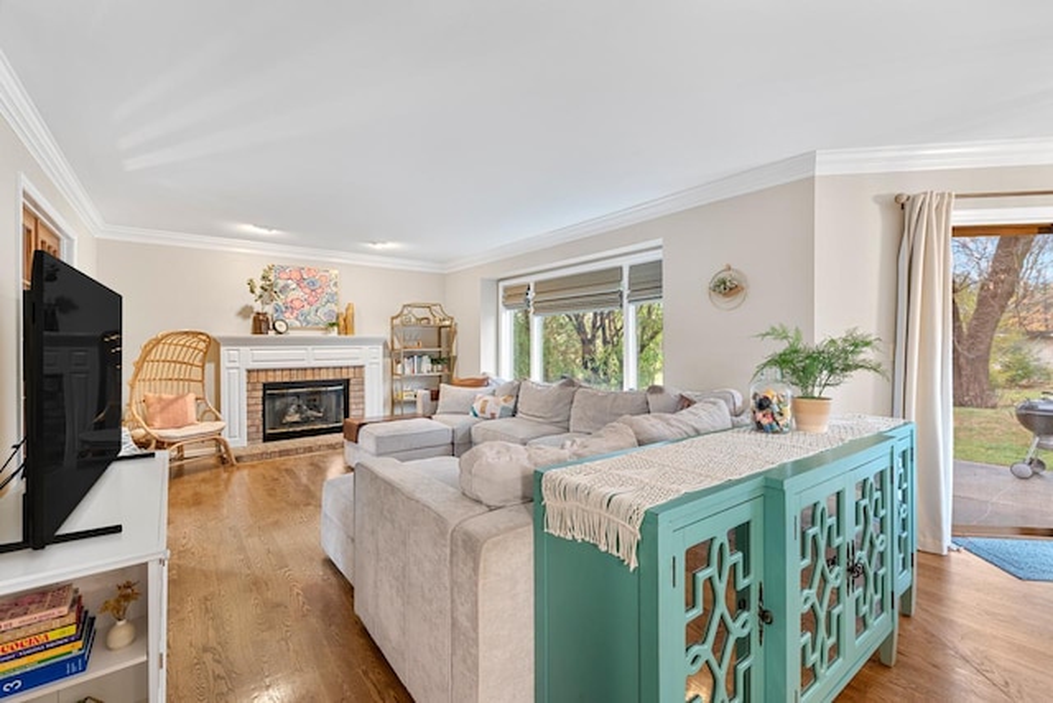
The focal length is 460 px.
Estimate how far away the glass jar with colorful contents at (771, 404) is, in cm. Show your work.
Edges: (771, 368), (771, 432)
True size: about 25.6 cm
Size in pixels = 432 - 368 = 64 px
Depth = focal length * true size / size in pixels = 460 * 25.6 / 64 = 184.0 cm
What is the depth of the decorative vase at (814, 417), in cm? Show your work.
Edges: (791, 410), (830, 410)
True size: about 15.5 cm
Size in pixels = 830 - 791 = 39 px
Depth = focal length * true size / size in pixels = 460 * 15.5 / 39 = 182.8 cm
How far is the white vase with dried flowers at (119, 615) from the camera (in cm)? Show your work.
Edges: (122, 582), (116, 650)
True size: about 19.2 cm
Size in pixels = sqrt((122 - 116)^2 + (650 - 582)^2) = 68 px
Depth = focal length * true size / size in pixels = 460 * 19.2 / 68 = 129.9 cm
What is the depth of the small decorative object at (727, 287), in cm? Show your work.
Edges: (727, 264), (727, 310)
True size: about 32.4 cm
Size in pixels = 310 - 264 = 46 px
Depth = focal length * true size / size in pixels = 460 * 32.4 / 46 = 324.0 cm
